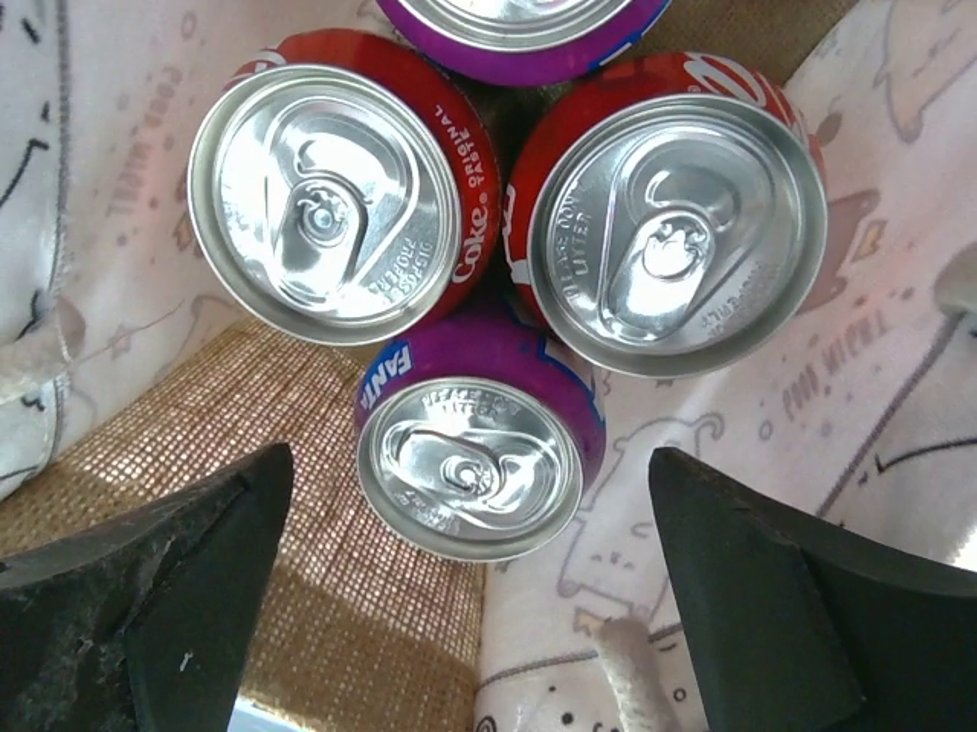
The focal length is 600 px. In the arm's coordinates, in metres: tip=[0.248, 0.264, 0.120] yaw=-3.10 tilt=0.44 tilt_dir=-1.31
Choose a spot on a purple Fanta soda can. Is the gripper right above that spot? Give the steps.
Purple Fanta soda can: pixel (480, 412)
Going straight down, the gripper lands at: (473, 452)
Offset right in the picture: about 0.003 m
Offset up in the picture: about 0.017 m
Picture right, in the arm's axes = (cos(yaw), sin(yaw)) = (cos(-3.10), sin(-3.10)) = (-0.999, -0.042)
Picture up, in the arm's axes = (-sin(yaw), cos(yaw)) = (0.042, -0.999)
Move = offset right * picture right + offset up * picture up = 0.003 * (-0.999, -0.042) + 0.017 * (0.042, -0.999) = (-0.002, -0.017) m
New position = tip + move = (0.248, 0.264) + (-0.002, -0.017) = (0.246, 0.247) m
Length of the move = sqrt((-0.002)^2 + (-0.017)^2) = 0.017 m
Lined up (within 0.02 m)? 0.017 < 0.02, so yes
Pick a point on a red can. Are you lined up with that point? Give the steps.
Red can: pixel (666, 212)
Going straight down, the gripper lands at: (473, 452)
Offset right in the picture: about 0.037 m
Offset up in the picture: about 0.062 m
Picture right, in the arm's axes = (cos(yaw), sin(yaw)) = (cos(-3.10), sin(-3.10)) = (-0.999, -0.042)
Picture up, in the arm's axes = (-sin(yaw), cos(yaw)) = (0.042, -0.999)
Move = offset right * picture right + offset up * picture up = 0.037 * (-0.999, -0.042) + 0.062 * (0.042, -0.999) = (-0.034, -0.063) m
New position = tip + move = (0.248, 0.264) + (-0.034, -0.063) = (0.214, 0.201) m
Length of the move = sqrt((-0.034)^2 + (-0.063)^2) = 0.072 m
Lined up (within 0.02 m)? 0.072 >= 0.02, so no
